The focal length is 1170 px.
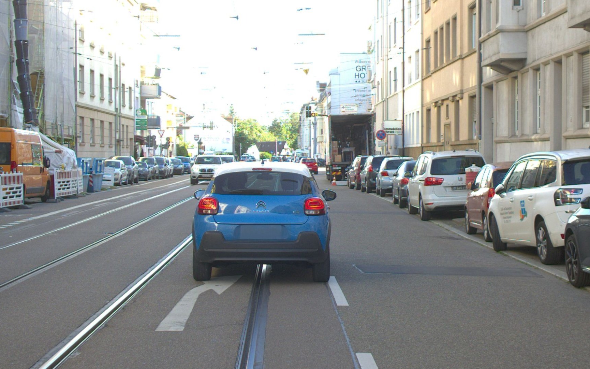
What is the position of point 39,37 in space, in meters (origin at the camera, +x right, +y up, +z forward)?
(-10.06, 5.75, 45.89)

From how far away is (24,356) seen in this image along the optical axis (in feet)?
30.1

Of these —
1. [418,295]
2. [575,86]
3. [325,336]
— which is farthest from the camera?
[575,86]

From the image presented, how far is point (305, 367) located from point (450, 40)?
46700 millimetres

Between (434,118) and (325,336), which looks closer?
(325,336)

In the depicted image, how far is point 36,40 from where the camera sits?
150ft

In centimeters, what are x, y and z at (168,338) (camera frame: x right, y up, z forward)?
(-107, -130, 997)

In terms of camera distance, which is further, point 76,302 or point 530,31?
point 530,31

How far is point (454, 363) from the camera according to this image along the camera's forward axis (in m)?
9.02

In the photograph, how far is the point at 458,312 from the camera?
12068mm

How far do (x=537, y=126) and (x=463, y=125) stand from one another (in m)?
15.2

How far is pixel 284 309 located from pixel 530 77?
2581cm

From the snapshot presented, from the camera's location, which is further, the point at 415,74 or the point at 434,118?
the point at 415,74

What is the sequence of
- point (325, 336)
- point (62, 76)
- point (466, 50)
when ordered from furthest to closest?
1. point (62, 76)
2. point (466, 50)
3. point (325, 336)

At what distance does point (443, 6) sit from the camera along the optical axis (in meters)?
56.4

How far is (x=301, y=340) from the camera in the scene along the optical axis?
391 inches

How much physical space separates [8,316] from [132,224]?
15.4 meters

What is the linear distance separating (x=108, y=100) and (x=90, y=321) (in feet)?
229

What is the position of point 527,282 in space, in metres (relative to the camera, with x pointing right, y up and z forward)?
(3.05, -1.27, 15.34)

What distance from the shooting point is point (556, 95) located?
3300cm

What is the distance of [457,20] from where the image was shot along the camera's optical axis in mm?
51863

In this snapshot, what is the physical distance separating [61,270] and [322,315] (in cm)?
560

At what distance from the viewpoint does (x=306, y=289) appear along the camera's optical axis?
13833mm
